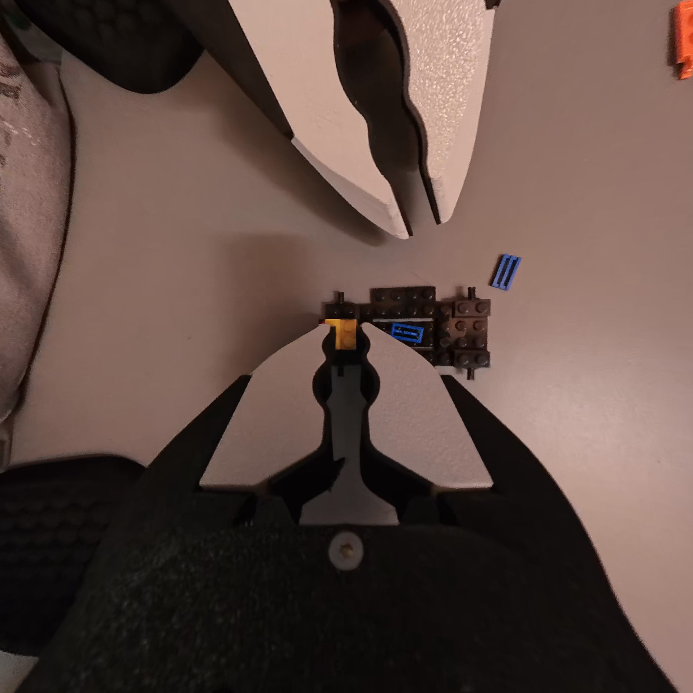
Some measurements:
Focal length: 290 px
[request] Check: the point at (545, 607) nearer than 3 centimetres to camera?
[reply] No.
[request] Does the point at (547, 558) lie farther from the camera than the point at (5, 403)?
[reply] No.
[request] Say the depth of the point at (488, 276).
[reply] Roughly 14.4 centimetres.
[request] Between the point at (325, 463) and the point at (215, 81), which is at greater depth?
[reply] The point at (215, 81).
